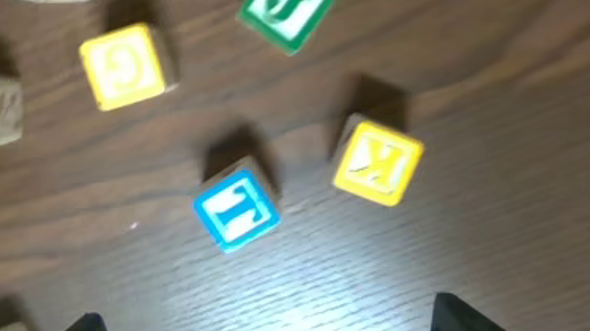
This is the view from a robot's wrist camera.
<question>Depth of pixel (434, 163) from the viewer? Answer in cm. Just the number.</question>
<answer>25.8</answer>
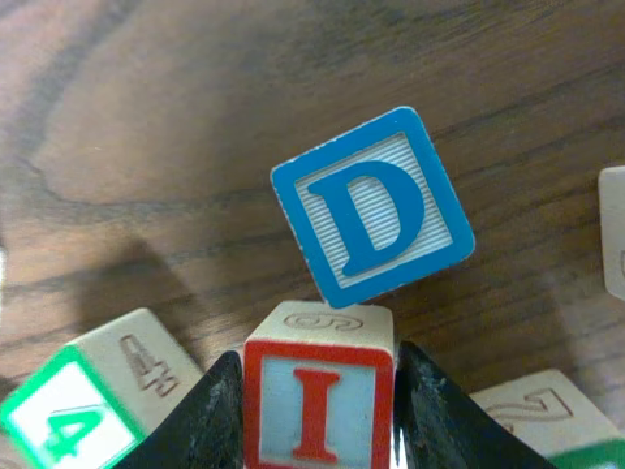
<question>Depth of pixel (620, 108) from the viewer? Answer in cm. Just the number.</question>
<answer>9.7</answer>
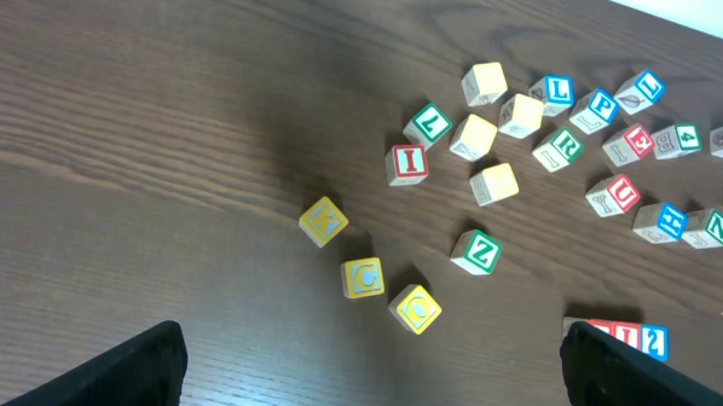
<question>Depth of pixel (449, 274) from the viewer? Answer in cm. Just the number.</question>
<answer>36.6</answer>
